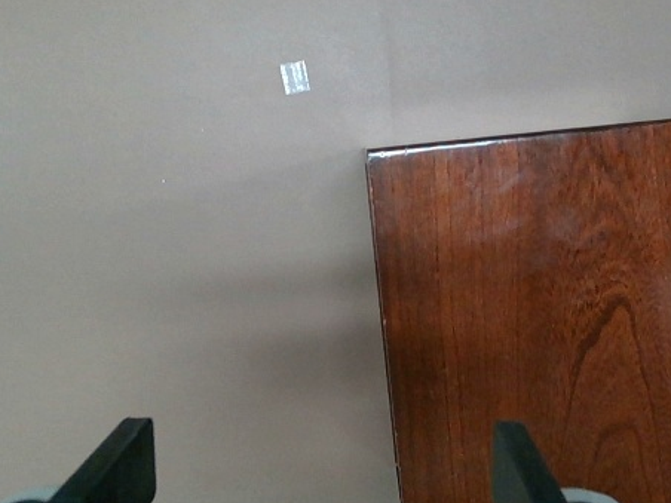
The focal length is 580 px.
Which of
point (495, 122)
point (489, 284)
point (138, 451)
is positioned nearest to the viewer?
point (138, 451)

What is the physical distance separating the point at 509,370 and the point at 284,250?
274mm

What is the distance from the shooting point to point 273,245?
0.584 m

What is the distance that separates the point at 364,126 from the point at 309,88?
0.214ft

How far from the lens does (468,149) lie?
35.8 centimetres

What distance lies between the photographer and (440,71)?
549 millimetres

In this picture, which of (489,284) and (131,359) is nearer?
(489,284)

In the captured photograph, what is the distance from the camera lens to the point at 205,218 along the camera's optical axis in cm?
58.1

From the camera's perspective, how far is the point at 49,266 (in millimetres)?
594

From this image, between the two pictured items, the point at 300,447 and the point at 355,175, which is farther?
the point at 300,447

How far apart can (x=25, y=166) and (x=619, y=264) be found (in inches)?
21.36

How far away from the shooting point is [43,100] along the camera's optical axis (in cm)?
56.4

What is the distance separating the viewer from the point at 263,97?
55.8cm

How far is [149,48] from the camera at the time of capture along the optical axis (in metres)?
0.552

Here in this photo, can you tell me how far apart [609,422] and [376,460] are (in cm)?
29.4

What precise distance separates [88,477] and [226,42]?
1.621ft

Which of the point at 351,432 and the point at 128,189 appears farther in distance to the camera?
the point at 351,432

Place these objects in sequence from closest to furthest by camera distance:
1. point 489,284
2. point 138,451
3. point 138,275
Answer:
point 138,451 < point 489,284 < point 138,275

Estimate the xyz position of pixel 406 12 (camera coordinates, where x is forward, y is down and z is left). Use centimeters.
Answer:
(54.0, -23.1, -6.8)

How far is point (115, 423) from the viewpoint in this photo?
62.2 centimetres

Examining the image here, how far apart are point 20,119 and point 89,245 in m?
0.140

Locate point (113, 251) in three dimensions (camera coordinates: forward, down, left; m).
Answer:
(0.590, -0.001, 0.223)

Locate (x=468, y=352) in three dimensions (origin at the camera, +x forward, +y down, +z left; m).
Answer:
(0.382, 0.067, -0.088)
